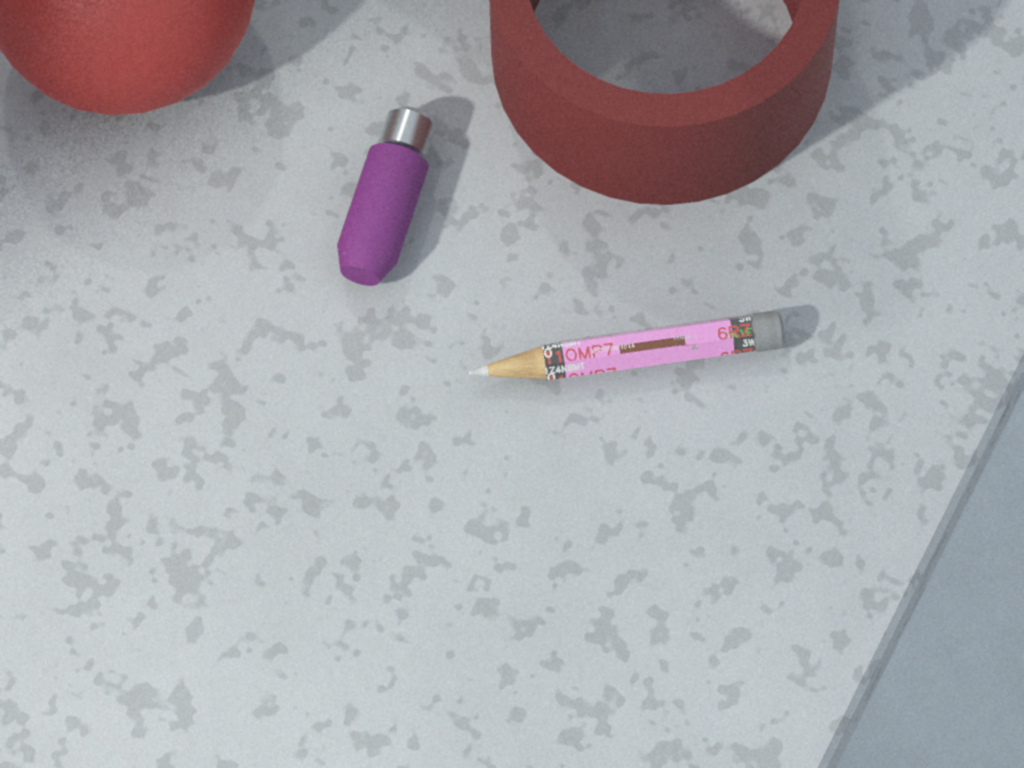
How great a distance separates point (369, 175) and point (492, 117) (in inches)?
1.76

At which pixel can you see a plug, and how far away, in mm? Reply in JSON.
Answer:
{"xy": [385, 197], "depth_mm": 1208}

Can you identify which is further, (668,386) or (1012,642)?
(1012,642)

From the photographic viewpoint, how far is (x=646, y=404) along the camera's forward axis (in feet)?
3.941

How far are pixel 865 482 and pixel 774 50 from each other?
119 millimetres

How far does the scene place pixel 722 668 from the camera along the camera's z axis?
117.1 cm

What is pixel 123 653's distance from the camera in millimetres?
1175

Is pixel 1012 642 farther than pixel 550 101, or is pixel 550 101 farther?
pixel 1012 642

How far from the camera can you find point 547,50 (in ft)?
3.906

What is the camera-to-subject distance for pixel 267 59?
1245 mm

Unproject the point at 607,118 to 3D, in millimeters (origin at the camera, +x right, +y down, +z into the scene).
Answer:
(25, -71, 1182)

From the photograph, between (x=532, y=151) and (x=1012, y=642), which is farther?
(x=1012, y=642)

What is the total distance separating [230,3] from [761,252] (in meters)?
0.161

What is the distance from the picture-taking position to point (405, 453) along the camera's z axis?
1.196 m

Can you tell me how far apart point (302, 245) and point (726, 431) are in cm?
12.9

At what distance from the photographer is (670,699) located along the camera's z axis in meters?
1.168

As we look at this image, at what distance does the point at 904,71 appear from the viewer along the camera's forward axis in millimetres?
1241

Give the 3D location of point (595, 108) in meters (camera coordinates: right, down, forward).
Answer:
(0.022, -0.074, 1.183)
